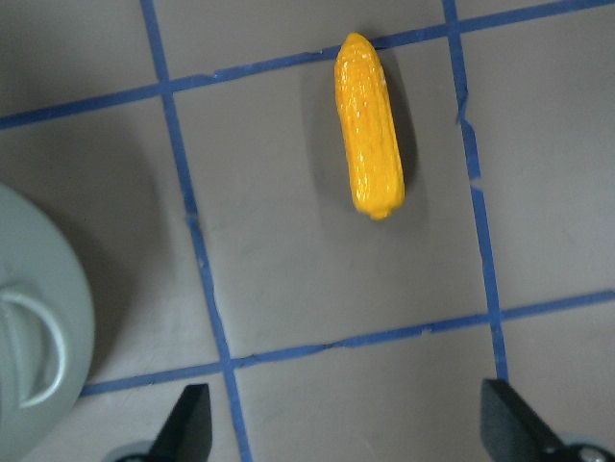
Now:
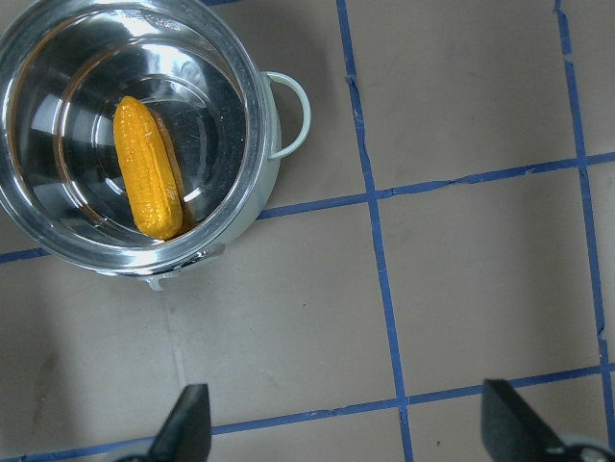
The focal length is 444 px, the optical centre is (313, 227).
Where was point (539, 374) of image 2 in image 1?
out of view
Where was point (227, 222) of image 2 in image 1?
out of view
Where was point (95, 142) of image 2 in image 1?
out of view
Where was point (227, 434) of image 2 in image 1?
out of view
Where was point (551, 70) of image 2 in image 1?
[453, 204]
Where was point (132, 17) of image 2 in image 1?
out of view
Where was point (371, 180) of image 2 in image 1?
[225, 345]
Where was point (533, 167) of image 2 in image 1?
[431, 326]
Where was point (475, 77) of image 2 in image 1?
[353, 215]
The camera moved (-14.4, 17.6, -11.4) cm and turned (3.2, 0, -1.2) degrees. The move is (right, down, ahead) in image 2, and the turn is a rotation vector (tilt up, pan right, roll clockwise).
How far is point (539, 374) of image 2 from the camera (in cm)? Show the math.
Same point in image 1: out of view, so can't triangulate
Depth by eye ≈ 51.0 cm
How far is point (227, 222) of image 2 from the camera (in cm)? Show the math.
Same point in image 1: out of view, so can't triangulate
Depth by eye ≈ 36.8 cm
